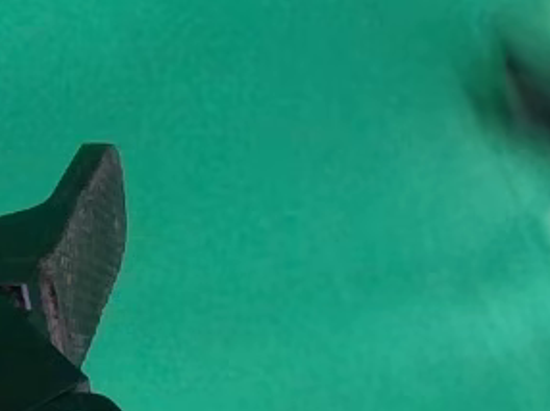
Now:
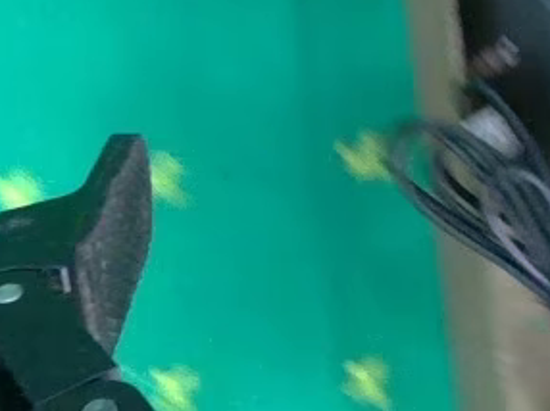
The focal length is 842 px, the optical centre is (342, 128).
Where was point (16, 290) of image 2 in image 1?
on the gripper
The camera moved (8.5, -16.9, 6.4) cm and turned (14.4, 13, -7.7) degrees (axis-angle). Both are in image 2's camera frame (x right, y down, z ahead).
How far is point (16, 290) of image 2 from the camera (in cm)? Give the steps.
In image 1: it moves with the camera, so can't triangulate
Depth ≈ 10.4 cm
